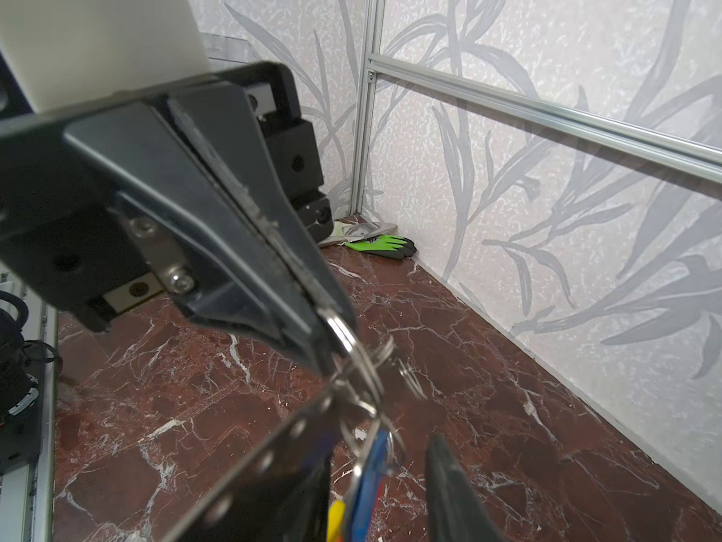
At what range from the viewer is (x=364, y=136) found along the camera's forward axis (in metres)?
0.888

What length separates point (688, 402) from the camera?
43.9 centimetres

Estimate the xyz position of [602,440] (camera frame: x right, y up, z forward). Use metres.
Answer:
(0.391, -0.256, 0.473)

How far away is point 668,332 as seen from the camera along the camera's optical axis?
0.440 metres

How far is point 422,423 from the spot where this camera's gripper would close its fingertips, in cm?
42.0

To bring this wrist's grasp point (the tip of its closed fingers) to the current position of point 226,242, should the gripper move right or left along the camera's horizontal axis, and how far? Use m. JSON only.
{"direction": "left", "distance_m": 0.031}

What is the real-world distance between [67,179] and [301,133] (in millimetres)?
74

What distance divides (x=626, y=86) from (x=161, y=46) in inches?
22.30

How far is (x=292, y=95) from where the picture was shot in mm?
124

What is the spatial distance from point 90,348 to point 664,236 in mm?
893

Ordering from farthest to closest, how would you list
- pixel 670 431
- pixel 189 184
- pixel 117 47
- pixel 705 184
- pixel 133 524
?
pixel 670 431
pixel 705 184
pixel 133 524
pixel 117 47
pixel 189 184

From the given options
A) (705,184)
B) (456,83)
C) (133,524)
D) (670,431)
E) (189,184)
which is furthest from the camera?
(456,83)

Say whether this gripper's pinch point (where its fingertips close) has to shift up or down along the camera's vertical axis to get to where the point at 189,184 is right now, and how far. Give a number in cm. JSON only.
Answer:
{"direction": "up", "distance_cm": 7.0}

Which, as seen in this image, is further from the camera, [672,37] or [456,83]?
[456,83]

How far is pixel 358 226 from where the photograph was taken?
0.862 meters

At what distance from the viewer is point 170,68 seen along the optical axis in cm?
10.5

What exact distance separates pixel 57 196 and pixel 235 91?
5.3 centimetres

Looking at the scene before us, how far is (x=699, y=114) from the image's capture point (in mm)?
365

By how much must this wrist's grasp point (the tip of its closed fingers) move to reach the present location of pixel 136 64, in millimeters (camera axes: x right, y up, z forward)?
(-73, 111, 4)

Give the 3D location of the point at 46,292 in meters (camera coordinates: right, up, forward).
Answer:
(-0.095, -0.006, 0.097)

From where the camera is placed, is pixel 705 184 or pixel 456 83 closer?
pixel 705 184

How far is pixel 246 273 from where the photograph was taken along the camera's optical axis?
6.3cm

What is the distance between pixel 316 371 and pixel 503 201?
0.637m

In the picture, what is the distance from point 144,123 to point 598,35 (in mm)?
598

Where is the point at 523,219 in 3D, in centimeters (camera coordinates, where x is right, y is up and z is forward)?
(31.8, 9.5, 58.3)

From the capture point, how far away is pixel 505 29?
0.524m
